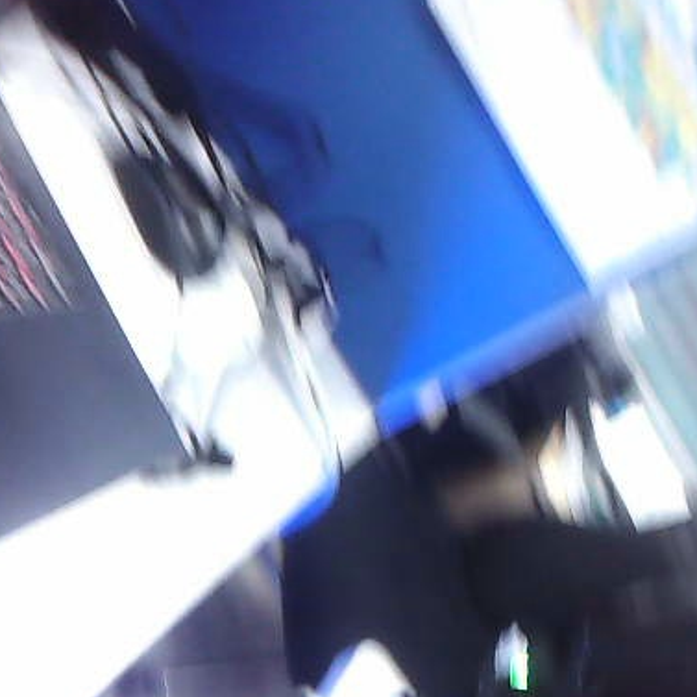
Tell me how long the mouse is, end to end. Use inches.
3.4 inches

